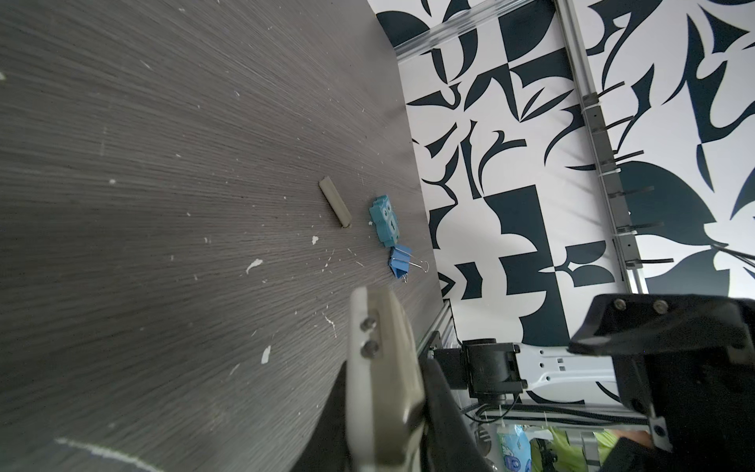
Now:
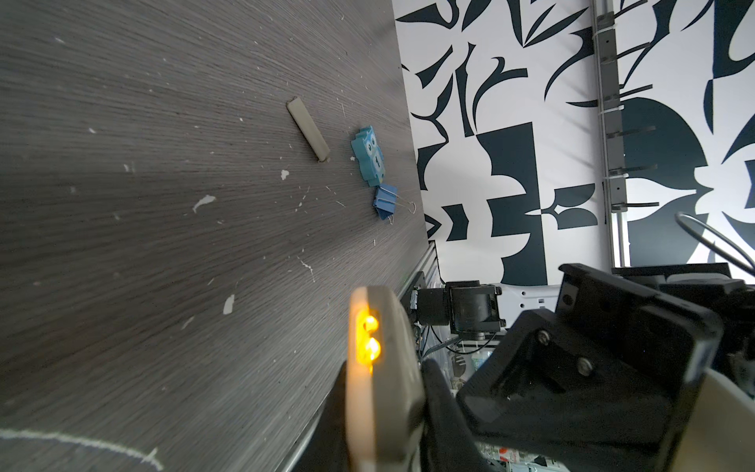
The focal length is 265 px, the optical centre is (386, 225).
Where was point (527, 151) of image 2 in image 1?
[534, 211]
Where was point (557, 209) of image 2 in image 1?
[570, 266]
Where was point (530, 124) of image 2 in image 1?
[533, 186]
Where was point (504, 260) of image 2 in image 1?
[522, 319]
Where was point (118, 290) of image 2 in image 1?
[190, 337]
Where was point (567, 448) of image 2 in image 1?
moved
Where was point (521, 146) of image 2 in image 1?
[527, 206]
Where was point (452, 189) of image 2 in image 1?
[464, 248]
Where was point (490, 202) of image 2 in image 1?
[502, 260]
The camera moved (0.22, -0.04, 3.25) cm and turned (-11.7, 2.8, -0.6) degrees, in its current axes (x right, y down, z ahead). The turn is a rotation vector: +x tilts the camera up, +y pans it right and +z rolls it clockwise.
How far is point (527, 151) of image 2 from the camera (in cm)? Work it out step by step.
Same point in image 1: (534, 211)
Lens distortion: small
Corrected for the turn = (534, 211) rotated by (11.7, -2.8, 0.6) degrees = (522, 158)
Shift in y = 158 − 151 = 7 px, too small to triangulate
Estimated depth ≈ 66.5 cm
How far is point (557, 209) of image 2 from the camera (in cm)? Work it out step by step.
Same point in image 1: (570, 266)
Lens distortion: small
Corrected for the turn = (570, 266) rotated by (11.7, -2.8, 0.6) degrees = (549, 213)
Shift in x = 549 − 557 = -8 px, too small to triangulate
Estimated depth ≈ 66.5 cm
